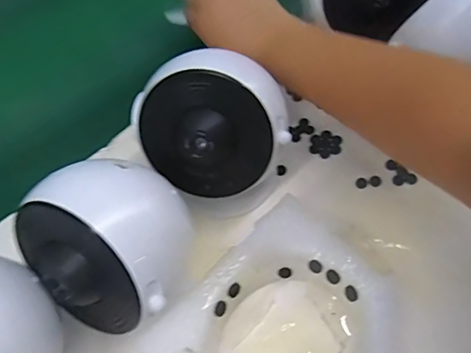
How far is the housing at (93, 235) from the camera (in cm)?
28.9
